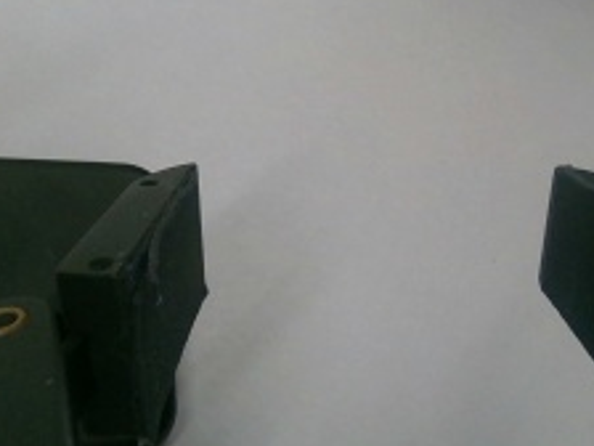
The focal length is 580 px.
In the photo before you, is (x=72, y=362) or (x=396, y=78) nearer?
(x=72, y=362)

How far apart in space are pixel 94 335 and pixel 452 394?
0.12 meters

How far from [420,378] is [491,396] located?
2.4 centimetres

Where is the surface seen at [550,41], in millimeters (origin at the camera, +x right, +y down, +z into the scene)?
(122, -87, 269)

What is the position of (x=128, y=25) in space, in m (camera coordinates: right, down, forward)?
(-0.058, -0.069, 0.198)

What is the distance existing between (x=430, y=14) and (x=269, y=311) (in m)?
0.16

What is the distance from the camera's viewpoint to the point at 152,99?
0.615 ft

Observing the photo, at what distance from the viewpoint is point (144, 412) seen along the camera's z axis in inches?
3.08

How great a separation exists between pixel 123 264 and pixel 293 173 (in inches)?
4.74

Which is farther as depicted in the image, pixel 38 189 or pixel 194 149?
pixel 194 149

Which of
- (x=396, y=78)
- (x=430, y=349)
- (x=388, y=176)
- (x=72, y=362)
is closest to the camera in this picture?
(x=72, y=362)

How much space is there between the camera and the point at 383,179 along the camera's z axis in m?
0.20

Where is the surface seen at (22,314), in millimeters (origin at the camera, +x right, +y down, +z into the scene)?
(-34, 11, 72)

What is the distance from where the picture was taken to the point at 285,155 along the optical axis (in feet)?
0.63

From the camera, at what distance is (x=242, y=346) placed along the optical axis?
0.16m

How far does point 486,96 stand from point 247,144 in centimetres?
10.9

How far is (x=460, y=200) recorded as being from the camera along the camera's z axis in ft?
0.68

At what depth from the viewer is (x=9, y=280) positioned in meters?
0.14

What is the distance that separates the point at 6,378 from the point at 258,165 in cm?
13.2

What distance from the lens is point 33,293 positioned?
0.456 ft

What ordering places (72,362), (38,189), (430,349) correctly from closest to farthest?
(72,362) < (38,189) < (430,349)

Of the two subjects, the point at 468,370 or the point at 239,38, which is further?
the point at 239,38

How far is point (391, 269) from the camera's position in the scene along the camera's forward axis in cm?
18.4
